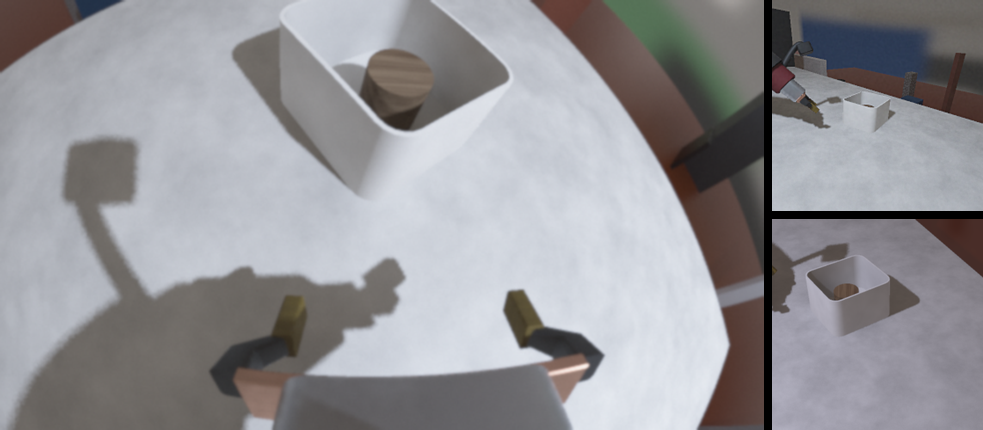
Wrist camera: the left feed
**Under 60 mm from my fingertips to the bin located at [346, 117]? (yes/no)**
no

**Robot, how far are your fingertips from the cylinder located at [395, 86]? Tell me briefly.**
The straight-line distance between the gripper tips and the cylinder located at [395, 86] is 12.8 cm.

